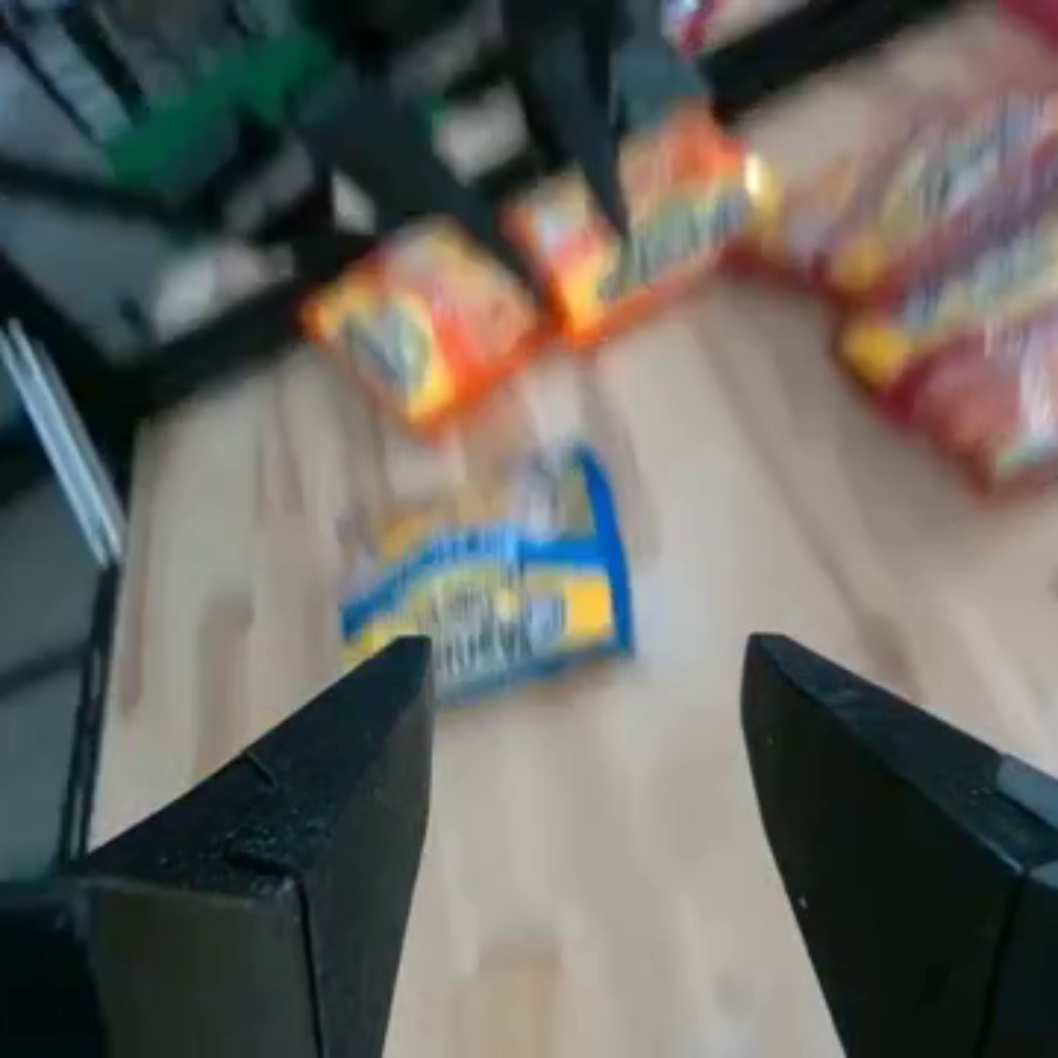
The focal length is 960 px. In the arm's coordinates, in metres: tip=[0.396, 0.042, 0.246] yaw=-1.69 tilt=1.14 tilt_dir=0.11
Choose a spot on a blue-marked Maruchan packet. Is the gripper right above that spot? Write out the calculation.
Blue-marked Maruchan packet: pixel (489, 571)
Where the gripper would land: below the picture
Gap right in the picture ≈ -0.123 m
Gap up in the picture ≈ 0.202 m
Picture right, in the arm's axes = (cos(yaw), sin(yaw)) = (cos(-1.69), sin(-1.69)) = (-0.119, -0.993)
Picture up, in the arm's axes = (-sin(yaw), cos(yaw)) = (0.993, -0.119)
Move = gap right × picture right + gap up × picture up = -0.123 × (-0.119, -0.993) + 0.202 × (0.993, -0.119) = (0.215, 0.098) m
Target = tip + move = (0.396, 0.042) + (0.215, 0.098) = (0.611, 0.140) m
Length of the move = √(0.215² + 0.098²) = 0.236 m
Lined up (within 0.02 m)? 0.236 ≥ 0.02, so no
